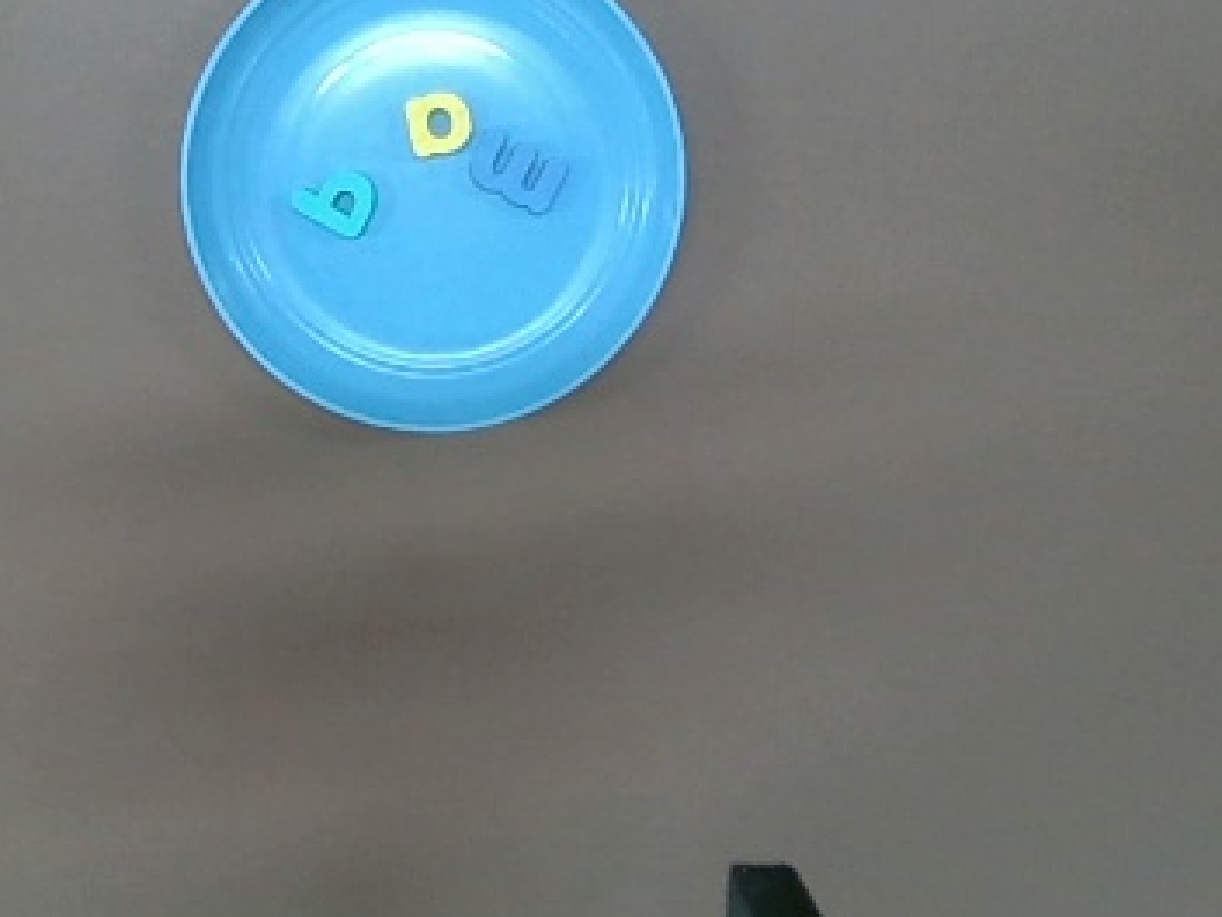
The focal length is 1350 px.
the blue plate at [435, 161] width (real)	7.7 inches
the blue plate at [435, 161] z distance from camera	21.4 inches
